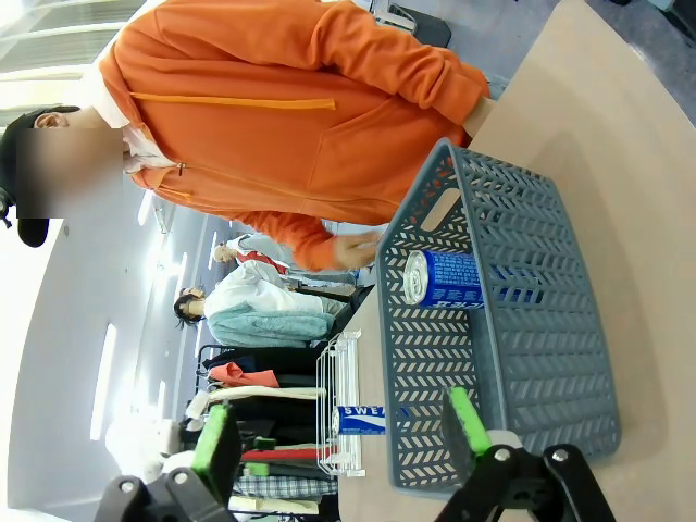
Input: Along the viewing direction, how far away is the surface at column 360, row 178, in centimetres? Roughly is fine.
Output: 64 cm.
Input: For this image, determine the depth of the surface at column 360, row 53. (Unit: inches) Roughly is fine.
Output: 19 in.
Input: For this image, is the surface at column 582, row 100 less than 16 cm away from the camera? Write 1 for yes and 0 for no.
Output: 0
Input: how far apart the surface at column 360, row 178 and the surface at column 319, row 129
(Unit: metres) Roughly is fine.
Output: 0.11 m.
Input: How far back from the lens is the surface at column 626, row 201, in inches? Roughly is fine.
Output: 11 in.
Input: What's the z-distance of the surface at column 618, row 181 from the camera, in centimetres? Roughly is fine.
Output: 30 cm.
